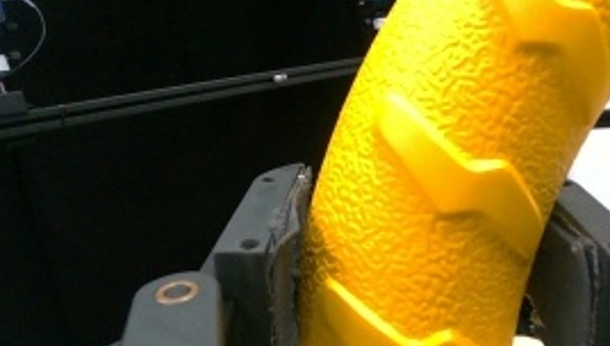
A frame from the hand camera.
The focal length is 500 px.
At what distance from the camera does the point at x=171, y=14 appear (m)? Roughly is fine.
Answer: Approx. 1.11 m
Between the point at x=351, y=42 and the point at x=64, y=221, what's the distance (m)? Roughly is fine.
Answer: Approx. 0.83 m
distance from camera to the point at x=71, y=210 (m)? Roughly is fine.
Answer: Approx. 1.06 m
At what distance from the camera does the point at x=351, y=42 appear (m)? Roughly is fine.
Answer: Approx. 1.37 m
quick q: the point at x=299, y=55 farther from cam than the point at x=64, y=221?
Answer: Yes
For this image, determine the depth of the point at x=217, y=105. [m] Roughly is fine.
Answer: Approx. 1.17 m
